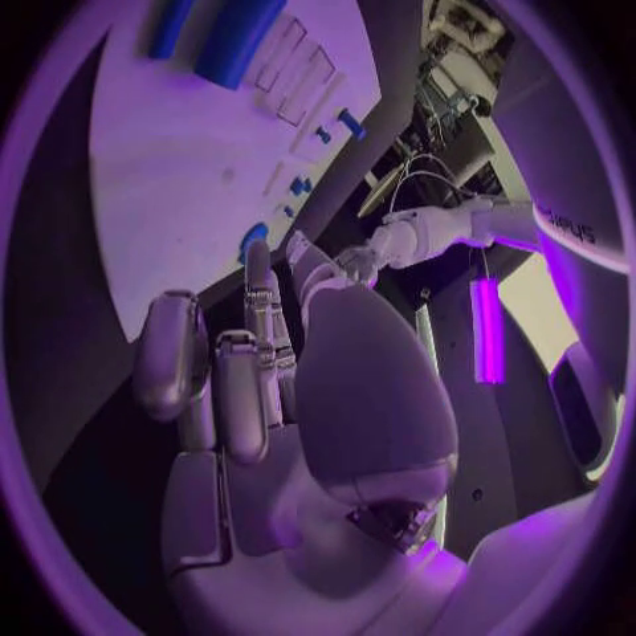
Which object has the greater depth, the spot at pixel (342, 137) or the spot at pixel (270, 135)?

The spot at pixel (342, 137)

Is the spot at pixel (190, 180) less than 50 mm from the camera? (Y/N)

N

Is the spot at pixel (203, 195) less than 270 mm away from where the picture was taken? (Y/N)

Y

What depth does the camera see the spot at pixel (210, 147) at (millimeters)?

115 mm

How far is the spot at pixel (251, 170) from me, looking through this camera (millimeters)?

181 mm

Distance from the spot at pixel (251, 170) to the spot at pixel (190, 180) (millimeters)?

80 mm

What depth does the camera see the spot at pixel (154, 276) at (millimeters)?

163 mm

